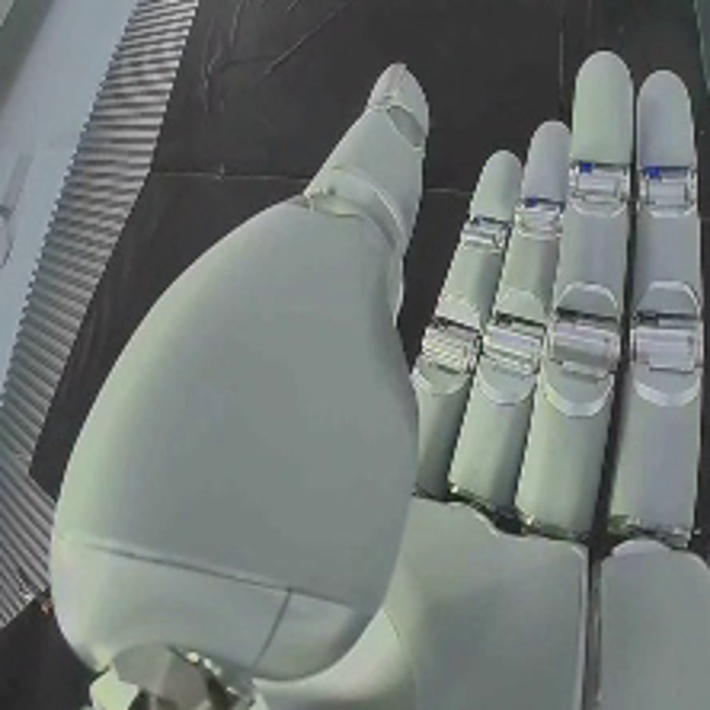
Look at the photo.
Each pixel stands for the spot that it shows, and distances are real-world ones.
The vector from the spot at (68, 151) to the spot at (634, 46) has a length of 163 cm.
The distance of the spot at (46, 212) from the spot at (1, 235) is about 27 cm.
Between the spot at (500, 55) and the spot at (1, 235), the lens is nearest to the spot at (500, 55).
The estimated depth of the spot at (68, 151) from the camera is 122 cm.
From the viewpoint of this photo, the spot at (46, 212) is 120 cm away.
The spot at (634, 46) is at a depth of 61 cm.
